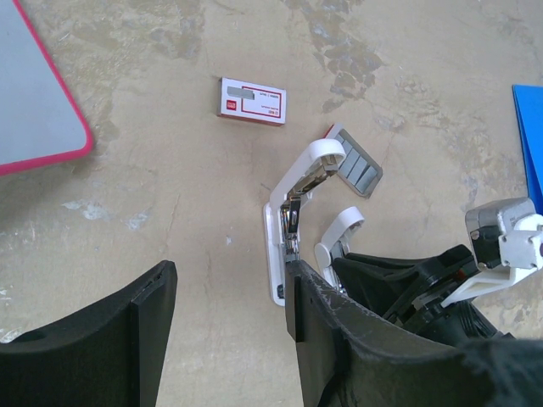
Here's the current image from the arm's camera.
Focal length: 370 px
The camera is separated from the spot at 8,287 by 27.3 cm.
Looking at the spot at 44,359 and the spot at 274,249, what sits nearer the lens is the spot at 44,359.
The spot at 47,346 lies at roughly 6.0 cm from the camera.
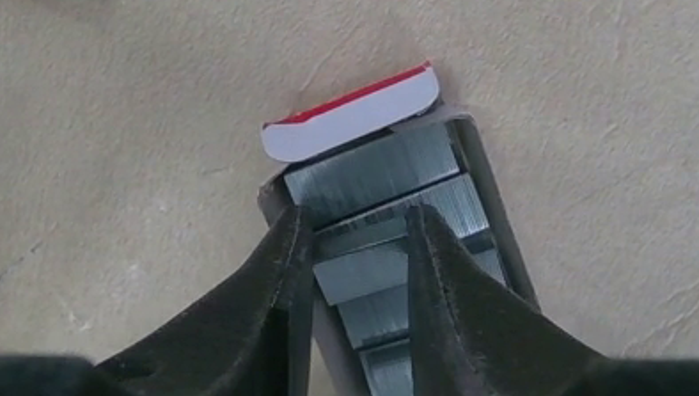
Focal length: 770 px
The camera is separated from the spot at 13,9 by 15.2 cm.
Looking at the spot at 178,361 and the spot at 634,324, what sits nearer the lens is the spot at 178,361.
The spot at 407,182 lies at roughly 15.3 cm from the camera.
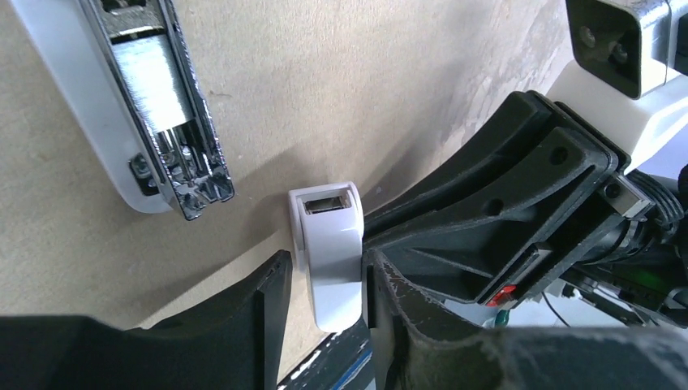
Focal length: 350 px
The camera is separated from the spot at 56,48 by 7.3 cm.
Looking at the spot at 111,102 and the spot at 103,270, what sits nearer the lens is the spot at 111,102.
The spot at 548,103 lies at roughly 16.2 cm from the camera.
